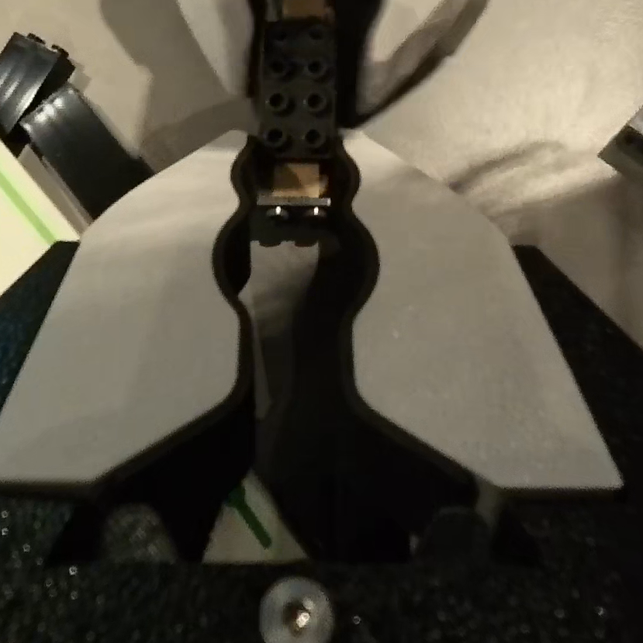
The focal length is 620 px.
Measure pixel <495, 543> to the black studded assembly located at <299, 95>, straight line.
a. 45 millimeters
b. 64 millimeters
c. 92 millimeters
c
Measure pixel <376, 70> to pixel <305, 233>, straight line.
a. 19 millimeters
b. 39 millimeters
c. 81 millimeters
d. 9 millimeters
b
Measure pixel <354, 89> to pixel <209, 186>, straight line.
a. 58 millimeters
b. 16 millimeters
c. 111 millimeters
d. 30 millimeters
a
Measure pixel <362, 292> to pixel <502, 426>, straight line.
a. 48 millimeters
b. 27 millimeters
b
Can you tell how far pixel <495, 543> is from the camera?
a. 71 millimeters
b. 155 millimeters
a
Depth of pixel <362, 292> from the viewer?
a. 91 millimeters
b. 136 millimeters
a
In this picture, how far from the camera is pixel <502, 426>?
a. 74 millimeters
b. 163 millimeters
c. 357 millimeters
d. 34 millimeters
a
